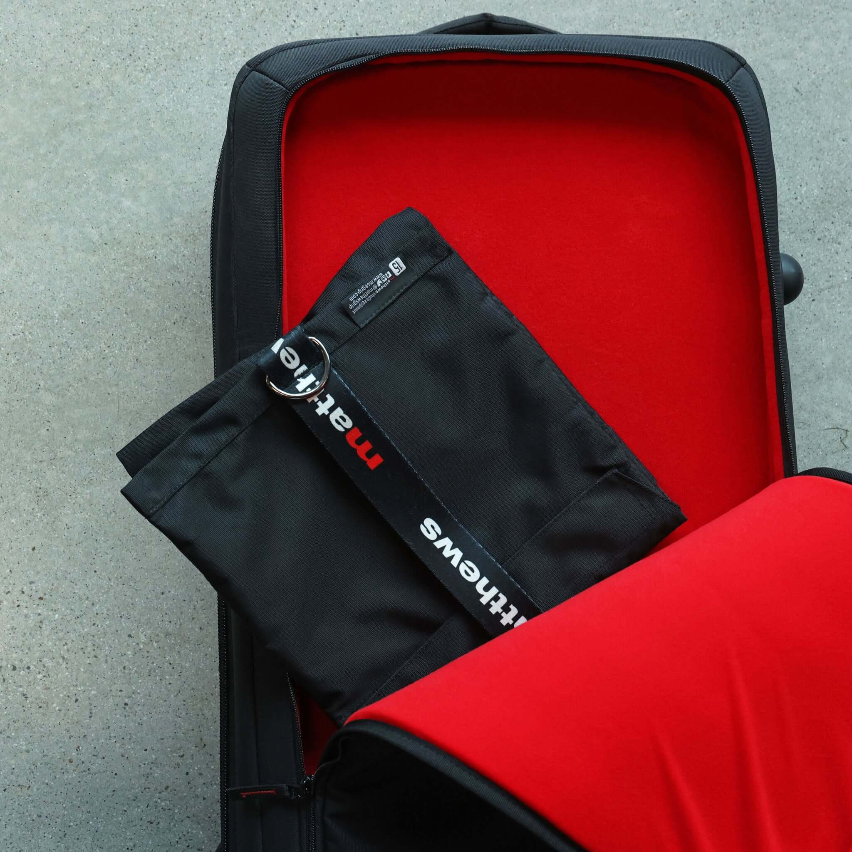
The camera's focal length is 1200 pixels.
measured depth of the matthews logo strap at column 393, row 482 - 82 centimeters
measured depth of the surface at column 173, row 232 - 106 centimeters
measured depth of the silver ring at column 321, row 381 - 81 centimeters
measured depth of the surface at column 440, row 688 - 72 centimeters
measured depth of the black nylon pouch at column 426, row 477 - 83 centimeters
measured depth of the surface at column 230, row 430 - 81 centimeters
